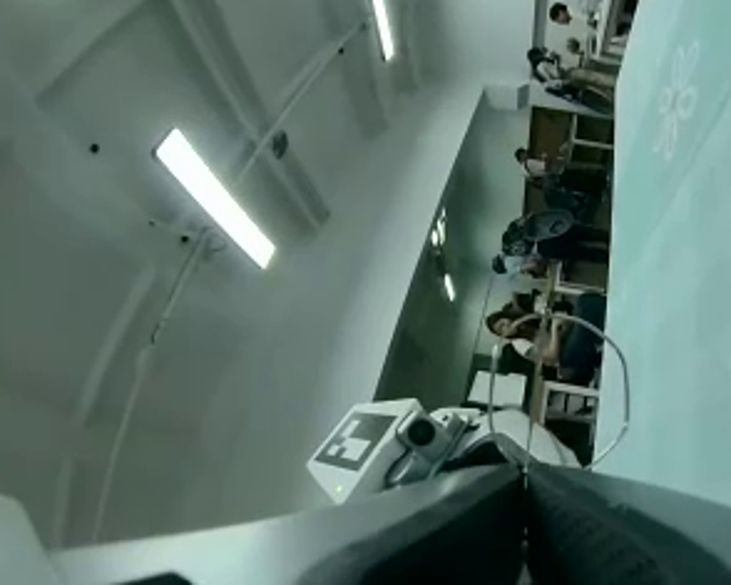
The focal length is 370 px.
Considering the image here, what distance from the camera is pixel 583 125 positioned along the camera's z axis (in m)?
4.425

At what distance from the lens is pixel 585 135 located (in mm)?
4409

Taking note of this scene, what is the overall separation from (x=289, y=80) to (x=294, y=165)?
2.853ft

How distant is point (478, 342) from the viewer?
4.930 metres

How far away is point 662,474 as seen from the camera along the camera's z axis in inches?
8.66

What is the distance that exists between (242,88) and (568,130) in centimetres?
417.6

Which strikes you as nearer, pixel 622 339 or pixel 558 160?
pixel 622 339

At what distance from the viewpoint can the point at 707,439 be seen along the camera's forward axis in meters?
0.164

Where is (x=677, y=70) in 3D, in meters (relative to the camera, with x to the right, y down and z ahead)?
(0.355, -0.286, 0.308)

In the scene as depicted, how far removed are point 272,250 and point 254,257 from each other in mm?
173

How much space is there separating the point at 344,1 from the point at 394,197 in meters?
2.285

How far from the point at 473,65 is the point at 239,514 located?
20.117 feet

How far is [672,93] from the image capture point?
320mm

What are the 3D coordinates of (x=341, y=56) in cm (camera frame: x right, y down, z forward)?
(-43.6, -269.3, 413.6)

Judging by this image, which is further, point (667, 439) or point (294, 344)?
point (294, 344)

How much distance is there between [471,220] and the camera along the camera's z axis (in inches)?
206.70

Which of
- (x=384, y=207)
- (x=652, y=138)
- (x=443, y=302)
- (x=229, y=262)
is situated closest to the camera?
(x=652, y=138)

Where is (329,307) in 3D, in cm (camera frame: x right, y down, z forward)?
(-36.8, 15.1, 403.6)

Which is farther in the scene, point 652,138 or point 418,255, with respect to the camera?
point 418,255

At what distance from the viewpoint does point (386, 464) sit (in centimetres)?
24.9

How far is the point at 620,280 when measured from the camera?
483 millimetres

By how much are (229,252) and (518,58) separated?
440.7 centimetres

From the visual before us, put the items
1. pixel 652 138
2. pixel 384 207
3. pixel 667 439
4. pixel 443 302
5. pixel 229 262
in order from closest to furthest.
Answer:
pixel 667 439, pixel 652 138, pixel 229 262, pixel 384 207, pixel 443 302
